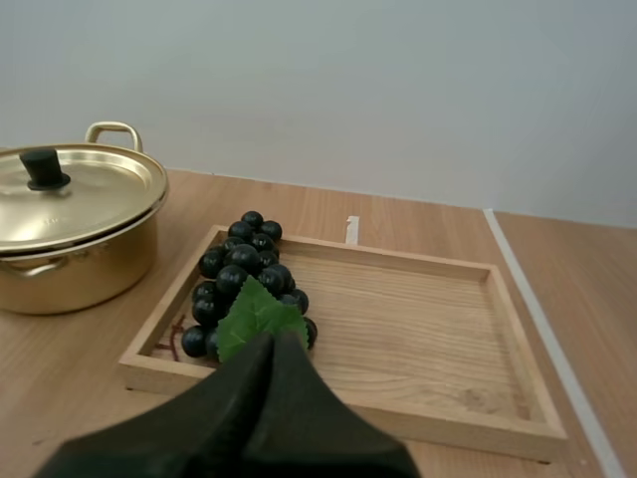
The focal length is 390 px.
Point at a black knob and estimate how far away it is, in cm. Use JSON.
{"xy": [43, 167], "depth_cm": 27.6}
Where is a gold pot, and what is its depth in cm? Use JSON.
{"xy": [69, 231], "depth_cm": 25.4}
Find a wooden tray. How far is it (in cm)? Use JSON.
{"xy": [418, 330], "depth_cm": 29.2}
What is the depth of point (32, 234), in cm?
24.9
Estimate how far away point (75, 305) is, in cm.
28.1
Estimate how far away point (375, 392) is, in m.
0.24
